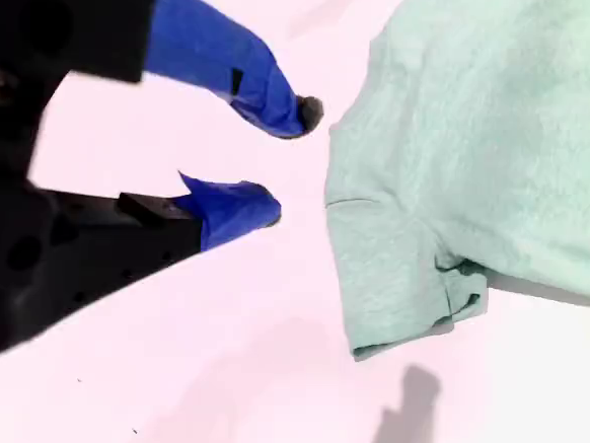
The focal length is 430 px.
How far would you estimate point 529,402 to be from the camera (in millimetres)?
141

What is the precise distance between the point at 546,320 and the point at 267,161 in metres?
0.179

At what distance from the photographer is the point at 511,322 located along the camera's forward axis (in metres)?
0.152

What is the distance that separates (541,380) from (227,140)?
9.37 inches

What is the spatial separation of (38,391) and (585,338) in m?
0.367

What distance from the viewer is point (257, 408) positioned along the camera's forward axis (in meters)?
0.210

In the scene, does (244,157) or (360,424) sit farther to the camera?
(244,157)

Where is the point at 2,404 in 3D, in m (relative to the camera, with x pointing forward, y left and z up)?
(0.375, 0.236, -0.164)

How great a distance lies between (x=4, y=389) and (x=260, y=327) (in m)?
0.285

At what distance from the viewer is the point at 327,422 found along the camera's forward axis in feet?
0.604

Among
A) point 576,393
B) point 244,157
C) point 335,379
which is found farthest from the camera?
point 244,157

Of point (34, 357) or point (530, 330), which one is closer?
point (530, 330)

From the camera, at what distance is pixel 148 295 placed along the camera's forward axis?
0.985 ft

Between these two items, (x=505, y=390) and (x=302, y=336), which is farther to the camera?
(x=302, y=336)

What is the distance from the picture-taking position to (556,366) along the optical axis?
139mm

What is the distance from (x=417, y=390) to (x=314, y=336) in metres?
0.054

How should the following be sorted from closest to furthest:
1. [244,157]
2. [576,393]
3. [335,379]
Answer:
[576,393]
[335,379]
[244,157]

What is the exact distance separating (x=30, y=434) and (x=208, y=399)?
7.34 inches

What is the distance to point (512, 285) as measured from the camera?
0.509 ft

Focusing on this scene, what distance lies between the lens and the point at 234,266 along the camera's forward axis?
25.6 cm

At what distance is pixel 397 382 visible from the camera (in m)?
0.171

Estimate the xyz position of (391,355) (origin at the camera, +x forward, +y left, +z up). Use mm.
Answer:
(176, -39, -59)

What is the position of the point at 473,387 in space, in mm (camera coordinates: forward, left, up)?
(153, -62, -64)
